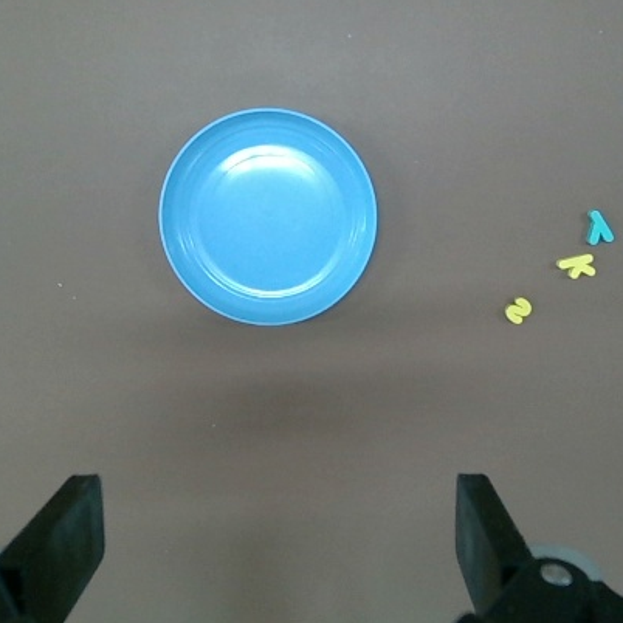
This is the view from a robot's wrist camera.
**Question:** In the wrist camera image, what side-to-side and up-down translation aligns the tool tip with the blue plate located at (x=268, y=200)?
**Answer:** 37 mm left, 83 mm up

**Question:** How far away along the pointing direction is the blue plate located at (x=268, y=200) from the gripper fingertips?
**Answer:** 405 mm

